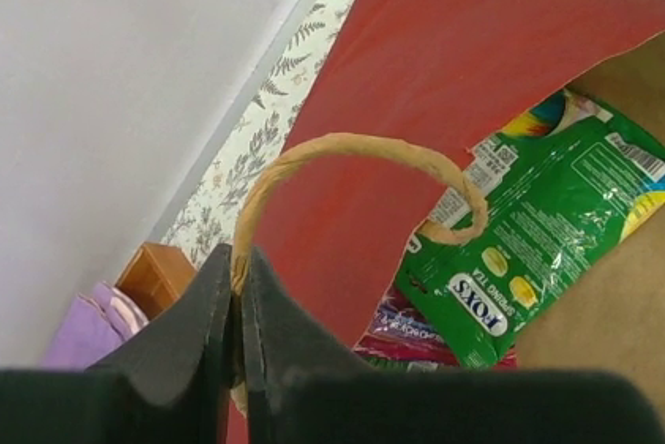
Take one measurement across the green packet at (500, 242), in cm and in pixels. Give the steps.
Physical span ~ 16.4 cm
Endpoints: (420, 309), (638, 127)
Span in the image = sqrt((638 - 420)**2 + (309 - 127)**2) = 284 px
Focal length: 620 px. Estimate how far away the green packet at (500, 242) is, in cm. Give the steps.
Distance = focal length * physical span / span in the image = 620 * 16.4 / 284 = 35.8 cm
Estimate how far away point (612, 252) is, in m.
0.369
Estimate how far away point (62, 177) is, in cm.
57.9
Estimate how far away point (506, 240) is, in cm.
36.6
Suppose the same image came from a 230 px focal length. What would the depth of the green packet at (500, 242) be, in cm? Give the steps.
Distance = focal length * physical span / span in the image = 230 * 16.4 / 284 = 13.3 cm
